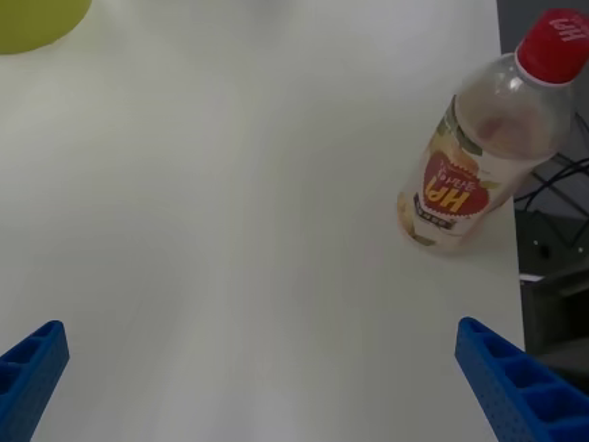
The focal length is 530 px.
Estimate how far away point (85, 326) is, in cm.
38.3
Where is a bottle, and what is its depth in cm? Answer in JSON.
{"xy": [497, 125], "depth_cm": 29.1}
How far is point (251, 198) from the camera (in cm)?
44.0
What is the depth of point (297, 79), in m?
0.505
